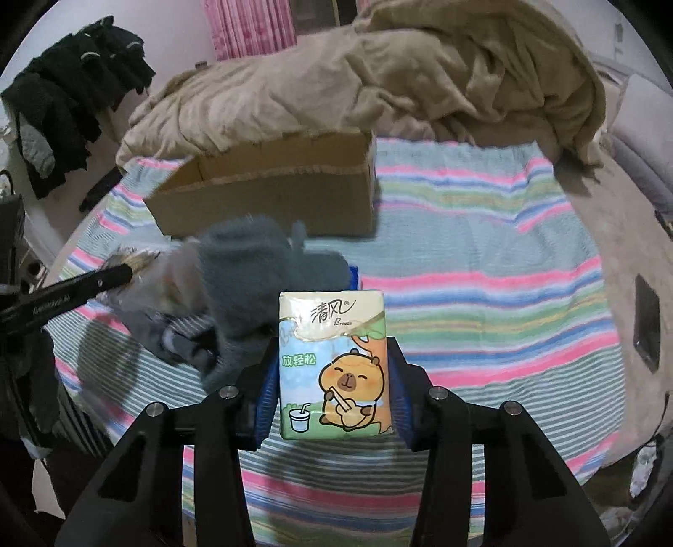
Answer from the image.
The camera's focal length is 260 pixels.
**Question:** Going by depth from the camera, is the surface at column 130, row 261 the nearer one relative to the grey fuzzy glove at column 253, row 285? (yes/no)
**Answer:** No.

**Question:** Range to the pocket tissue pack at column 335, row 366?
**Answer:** Around 9.6 cm.

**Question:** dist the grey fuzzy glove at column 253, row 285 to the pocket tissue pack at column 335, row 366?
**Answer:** Around 5.3 cm.

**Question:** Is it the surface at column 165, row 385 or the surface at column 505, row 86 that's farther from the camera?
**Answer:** The surface at column 505, row 86.

